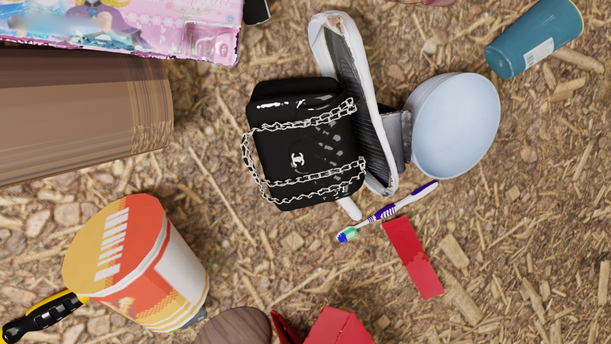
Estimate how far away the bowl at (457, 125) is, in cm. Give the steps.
Edges: (451, 72), (451, 178)
Real size across the line of sight ~ 14.8 cm
Apparent size = 178 - 72 = 106 px
Focal length ~ 520 px
Distance = focal length * real size / apparent size = 520 * 14.8 / 106 = 72.6 cm
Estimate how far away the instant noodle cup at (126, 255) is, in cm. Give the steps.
Edges: (94, 214), (174, 331)
Real size across the line of sight ~ 16.1 cm
Apparent size = sqrt((174 - 94)**2 + (331 - 214)**2) = 142 px
Distance = focal length * real size / apparent size = 520 * 16.1 / 142 = 59.0 cm
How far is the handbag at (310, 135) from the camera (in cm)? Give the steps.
Edges: (302, 77), (302, 208)
Real size across the line of sight ~ 15.3 cm
Apparent size = 208 - 77 = 131 px
Distance = focal length * real size / apparent size = 520 * 15.3 / 131 = 60.7 cm
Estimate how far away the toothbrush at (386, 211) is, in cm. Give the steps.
Edges: (337, 240), (437, 181)
Real size across the line of sight ~ 17.6 cm
Apparent size = sqrt((437 - 337)**2 + (240 - 181)**2) = 116 px
Distance = focal length * real size / apparent size = 520 * 17.6 / 116 = 78.9 cm
